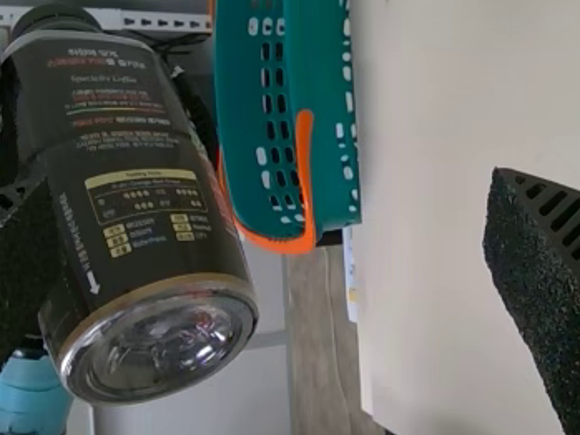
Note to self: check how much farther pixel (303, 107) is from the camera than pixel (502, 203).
475 millimetres
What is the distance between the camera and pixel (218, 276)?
185 millimetres
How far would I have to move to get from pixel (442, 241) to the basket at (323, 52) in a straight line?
212 millimetres
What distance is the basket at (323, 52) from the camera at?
595 millimetres
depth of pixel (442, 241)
504 millimetres
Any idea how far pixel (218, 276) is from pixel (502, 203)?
96 millimetres
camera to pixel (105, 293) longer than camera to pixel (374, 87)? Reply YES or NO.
NO
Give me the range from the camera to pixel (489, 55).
433 millimetres
